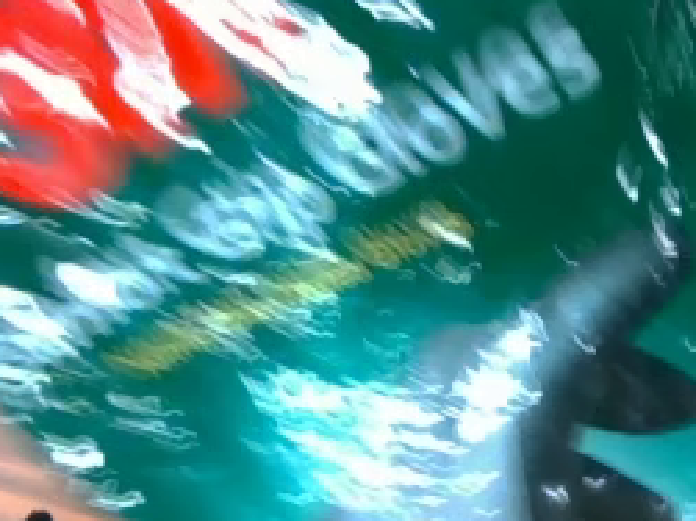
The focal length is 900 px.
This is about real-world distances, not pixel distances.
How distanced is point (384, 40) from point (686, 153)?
1.73 inches

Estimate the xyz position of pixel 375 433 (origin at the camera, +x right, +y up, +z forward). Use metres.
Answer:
(0.005, -0.029, 0.152)

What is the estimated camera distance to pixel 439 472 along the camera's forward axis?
15.2 centimetres

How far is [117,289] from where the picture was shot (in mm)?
152

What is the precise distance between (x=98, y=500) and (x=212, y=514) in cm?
2.2

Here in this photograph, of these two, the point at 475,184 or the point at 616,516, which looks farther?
the point at 616,516

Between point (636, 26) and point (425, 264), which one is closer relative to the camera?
point (636, 26)

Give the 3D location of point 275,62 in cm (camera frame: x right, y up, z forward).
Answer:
(-0.9, 2.7, 12.6)

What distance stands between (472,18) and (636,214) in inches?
1.42

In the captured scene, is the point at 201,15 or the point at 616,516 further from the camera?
the point at 616,516

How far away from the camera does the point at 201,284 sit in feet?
0.482

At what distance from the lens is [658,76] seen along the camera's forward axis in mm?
114

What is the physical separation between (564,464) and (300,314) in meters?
0.049

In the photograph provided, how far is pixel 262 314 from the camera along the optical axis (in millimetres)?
147

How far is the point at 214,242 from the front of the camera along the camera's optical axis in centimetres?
14.3

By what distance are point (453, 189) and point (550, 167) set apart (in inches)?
0.56

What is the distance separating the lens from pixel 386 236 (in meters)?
0.134

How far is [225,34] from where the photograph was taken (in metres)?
0.126

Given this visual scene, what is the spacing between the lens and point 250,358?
0.151 m

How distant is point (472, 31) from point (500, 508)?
8.2 centimetres

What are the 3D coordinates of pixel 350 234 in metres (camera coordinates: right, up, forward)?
(0.001, 0.004, 0.136)
